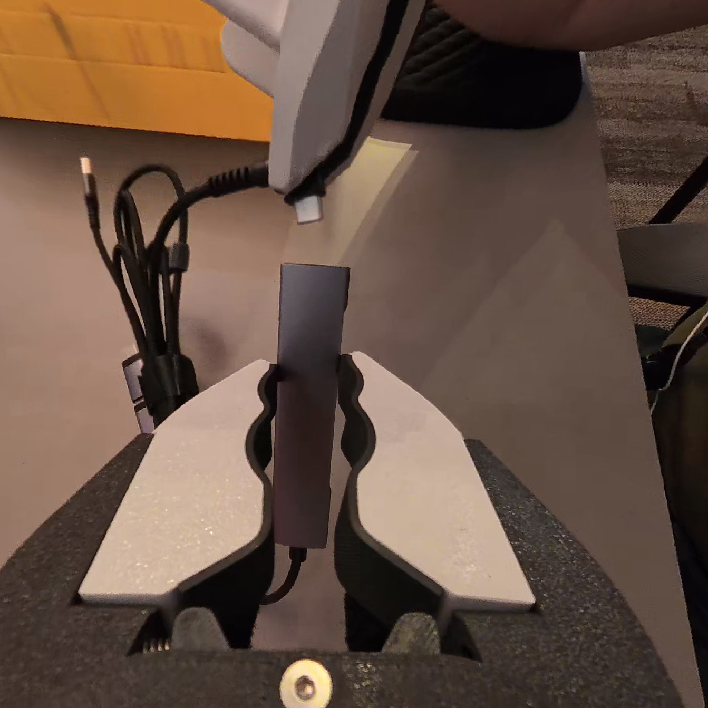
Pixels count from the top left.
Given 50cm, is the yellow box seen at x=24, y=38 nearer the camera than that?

Yes.

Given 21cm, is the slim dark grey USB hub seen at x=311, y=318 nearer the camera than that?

Yes.

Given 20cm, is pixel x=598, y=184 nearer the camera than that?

No.

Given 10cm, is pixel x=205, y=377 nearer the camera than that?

No.

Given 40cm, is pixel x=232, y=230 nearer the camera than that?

Yes.

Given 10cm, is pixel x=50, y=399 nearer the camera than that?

No.

